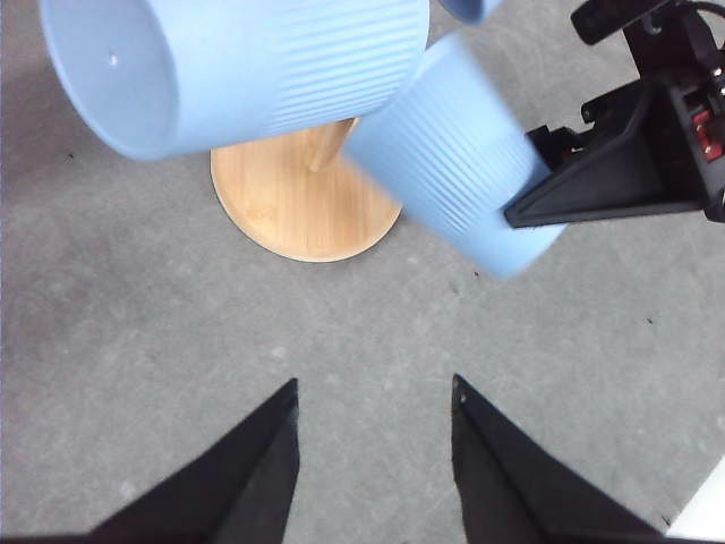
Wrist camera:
Along the viewing direction, how far away is the spot at [202, 500] in centimetres? Format: JSON
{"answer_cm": 7.6}
Compute the depth difference, the spot at [52, 160] minus the spot at [423, 206]. (Unit: centimetres) Format: JSON
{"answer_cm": 13.8}
Pick the nearer of the spot at [506, 158] and the spot at [32, 147]. Format: JSON
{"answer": "spot at [506, 158]"}
Length of the straight line joining the spot at [52, 160] and the spot at [438, 302] in centimetres? Format: JSON
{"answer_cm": 30.3}
The spot at [417, 287] is how far from the camera in centimetres? Format: JSON
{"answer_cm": 41.5}
Distance of the spot at [438, 302] from camera < 64 centimeters? Format: JSON
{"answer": true}
